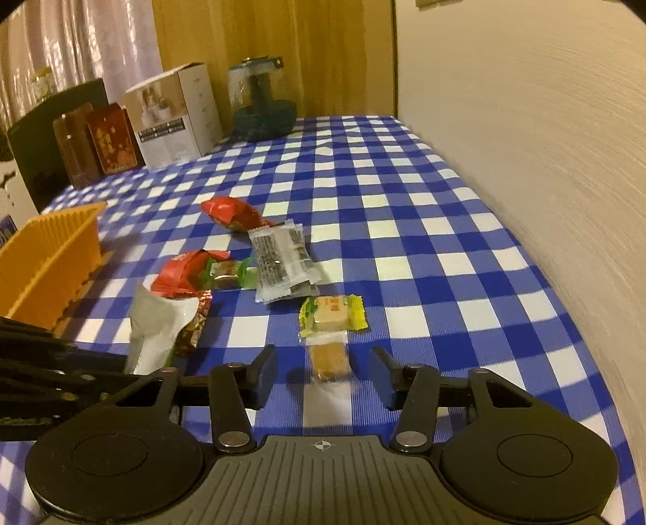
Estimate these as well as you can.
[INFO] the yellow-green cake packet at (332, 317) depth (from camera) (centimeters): 19.6
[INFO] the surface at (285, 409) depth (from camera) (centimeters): 16.1
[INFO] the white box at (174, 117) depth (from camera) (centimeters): 44.4
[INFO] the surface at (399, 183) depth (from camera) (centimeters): 34.8
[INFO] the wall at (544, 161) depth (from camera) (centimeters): 19.0
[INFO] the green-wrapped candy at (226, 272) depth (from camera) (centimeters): 23.5
